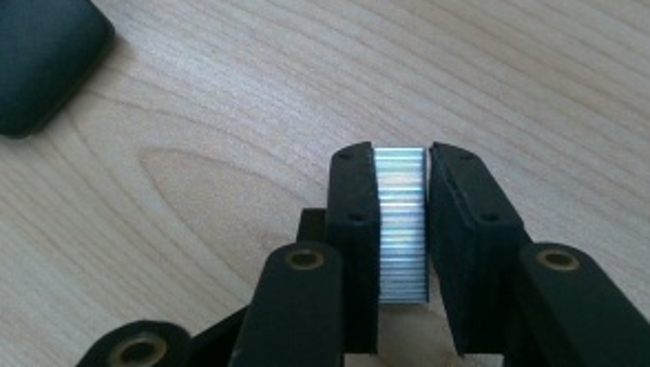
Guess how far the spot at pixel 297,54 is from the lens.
~130mm.
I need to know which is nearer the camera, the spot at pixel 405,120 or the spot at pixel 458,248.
The spot at pixel 458,248.
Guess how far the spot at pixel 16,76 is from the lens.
~123mm.
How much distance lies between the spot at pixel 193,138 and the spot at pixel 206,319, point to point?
~45mm.
